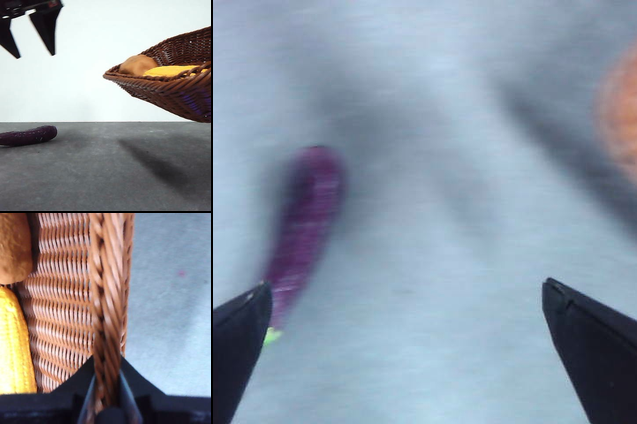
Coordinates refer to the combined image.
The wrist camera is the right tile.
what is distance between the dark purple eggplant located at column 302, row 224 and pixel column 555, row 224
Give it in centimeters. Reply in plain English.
Estimated: 19.9 centimeters.

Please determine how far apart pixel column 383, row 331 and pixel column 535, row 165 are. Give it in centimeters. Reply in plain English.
It's about 18.3 centimeters.

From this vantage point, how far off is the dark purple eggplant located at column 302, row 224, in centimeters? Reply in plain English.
Depth: 30.0 centimeters.

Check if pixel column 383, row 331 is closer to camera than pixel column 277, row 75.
Yes

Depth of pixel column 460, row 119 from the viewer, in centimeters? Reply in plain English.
About 34.9 centimeters.

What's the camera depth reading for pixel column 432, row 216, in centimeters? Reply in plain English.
Looks like 33.0 centimeters.

